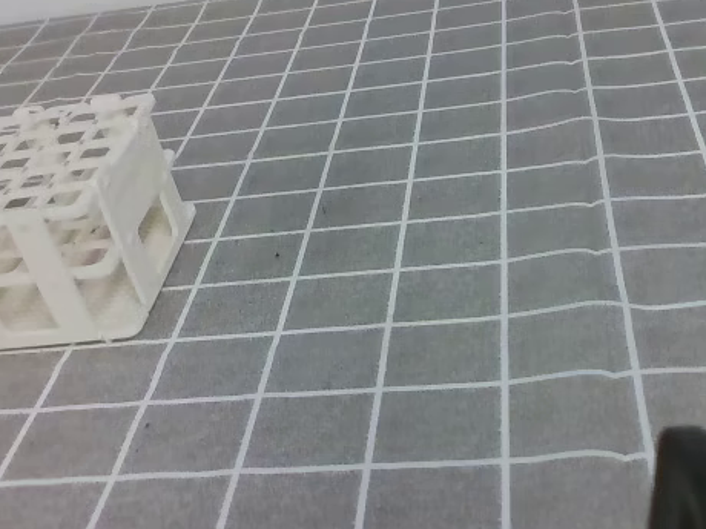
So which is further, the holder at column 20, row 221 or pixel column 329, row 158? Reply in plain English.
Answer: My answer is pixel column 329, row 158.
Checking: how far is pixel column 594, row 143 from my camera right now? Give it in cm. Reply in plain English.
Answer: 46.2 cm, roughly.
How much distance lies between the holder at column 20, row 221 and pixel column 369, row 91, point to point? Give it in cm. Reply in plain English.
Answer: approx 25.4 cm
Estimate how far from the lens pixel column 300, row 457 is. Give it in cm. Reply in plain English.
Answer: Maybe 32.5 cm.
At what distance from the camera does pixel column 456, row 442 appear? Give it in cm. Reply in plain English.
Answer: Maybe 31.6 cm.
How far away does pixel column 237, row 466 sit from the point where this was shot? Give it in cm. Reply in plain English.
Answer: 32.7 cm, roughly.
How far back from the lens is pixel column 369, row 91? Give it in cm. Reply in plain English.
Answer: About 56.3 cm from the camera.
Camera-to-pixel column 677, row 86 range? Give it in cm. Reply in plain English.
Answer: About 49.3 cm.
